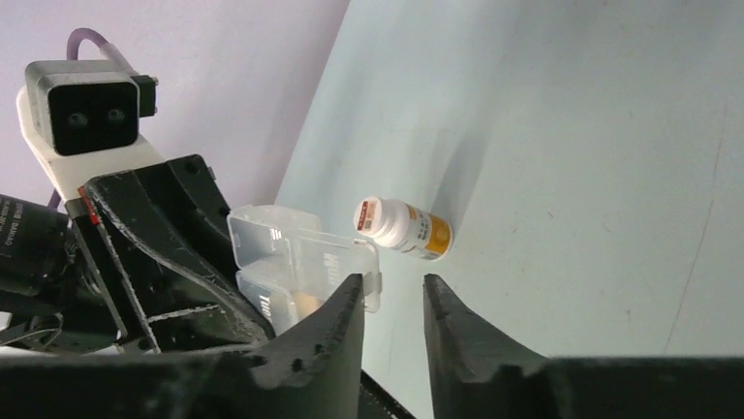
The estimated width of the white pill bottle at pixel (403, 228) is 46 mm.
